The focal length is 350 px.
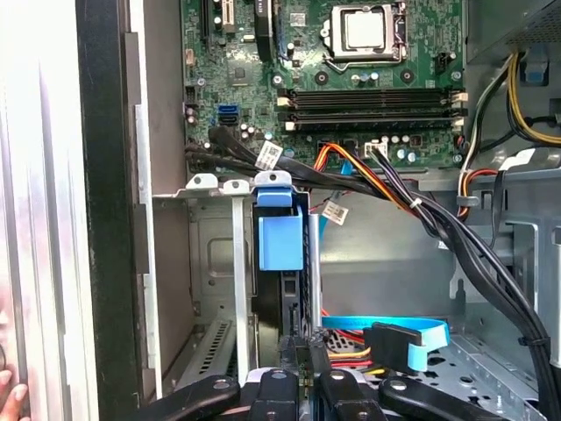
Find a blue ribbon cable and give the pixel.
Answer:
(430, 334)

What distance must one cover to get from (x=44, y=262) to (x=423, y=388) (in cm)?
34.9

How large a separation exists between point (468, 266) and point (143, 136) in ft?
0.655

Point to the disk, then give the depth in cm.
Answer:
(279, 263), 16.8 cm

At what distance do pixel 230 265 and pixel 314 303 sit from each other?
157mm

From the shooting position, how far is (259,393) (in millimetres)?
103

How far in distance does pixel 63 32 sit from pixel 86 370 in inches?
12.56

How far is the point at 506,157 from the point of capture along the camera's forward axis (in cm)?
31.5

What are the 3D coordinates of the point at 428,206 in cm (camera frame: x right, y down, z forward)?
(10.9, -0.6, 25.5)

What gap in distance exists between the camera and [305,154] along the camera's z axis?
304 millimetres

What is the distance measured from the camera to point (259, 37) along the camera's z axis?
9.41 inches

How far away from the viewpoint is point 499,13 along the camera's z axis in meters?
0.267

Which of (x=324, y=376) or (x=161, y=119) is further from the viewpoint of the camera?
(x=161, y=119)

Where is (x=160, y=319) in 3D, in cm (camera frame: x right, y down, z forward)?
(-7.6, 6.7, 22.0)

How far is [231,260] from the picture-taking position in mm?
323

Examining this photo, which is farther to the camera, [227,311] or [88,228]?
[227,311]

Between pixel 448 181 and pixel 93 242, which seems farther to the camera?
pixel 448 181

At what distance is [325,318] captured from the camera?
217 mm

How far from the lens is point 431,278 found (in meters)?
0.329
